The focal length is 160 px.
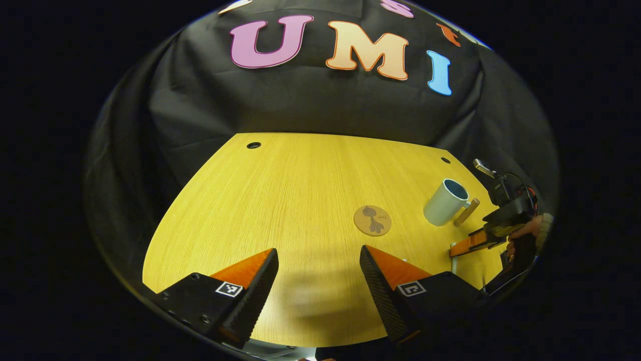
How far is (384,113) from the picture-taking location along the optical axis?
585 mm

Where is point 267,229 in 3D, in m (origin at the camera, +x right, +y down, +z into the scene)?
(-0.100, 0.096, 0.280)

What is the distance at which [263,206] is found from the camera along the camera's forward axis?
323 millimetres

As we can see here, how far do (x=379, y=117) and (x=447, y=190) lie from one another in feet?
1.594

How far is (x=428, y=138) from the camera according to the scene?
0.661m

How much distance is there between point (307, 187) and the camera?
0.388m

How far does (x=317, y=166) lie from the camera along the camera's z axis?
46.5cm

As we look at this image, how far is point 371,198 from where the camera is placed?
0.373 meters

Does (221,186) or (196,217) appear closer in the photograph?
(196,217)

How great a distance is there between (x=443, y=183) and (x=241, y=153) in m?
0.593

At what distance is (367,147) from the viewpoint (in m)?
0.602

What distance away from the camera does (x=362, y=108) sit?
572 millimetres

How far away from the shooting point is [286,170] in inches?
17.12

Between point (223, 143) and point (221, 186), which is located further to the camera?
point (223, 143)

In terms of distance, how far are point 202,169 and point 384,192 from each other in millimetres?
542

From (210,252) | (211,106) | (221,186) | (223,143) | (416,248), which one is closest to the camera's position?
(210,252)

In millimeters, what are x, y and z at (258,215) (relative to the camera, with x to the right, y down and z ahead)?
(-125, 72, 302)

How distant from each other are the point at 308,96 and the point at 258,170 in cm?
37.6

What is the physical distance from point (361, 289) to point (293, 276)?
111 millimetres

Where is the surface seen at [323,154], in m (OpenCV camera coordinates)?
(0.011, -0.112, 0.525)

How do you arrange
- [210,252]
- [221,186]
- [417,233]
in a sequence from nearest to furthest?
[210,252] → [417,233] → [221,186]

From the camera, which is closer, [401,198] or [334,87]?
[401,198]

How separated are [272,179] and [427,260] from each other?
42.2 cm
